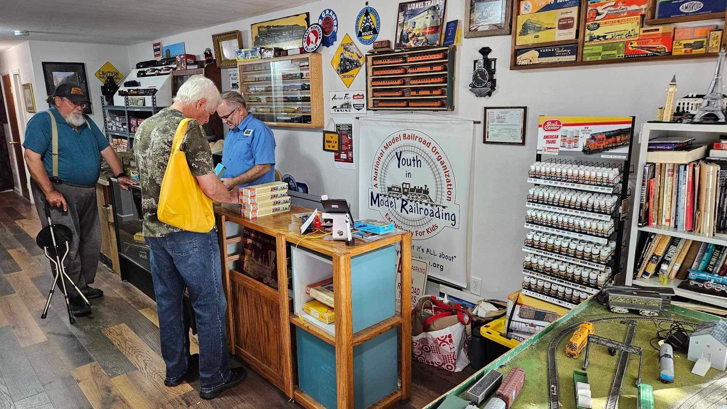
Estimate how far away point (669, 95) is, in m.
2.125
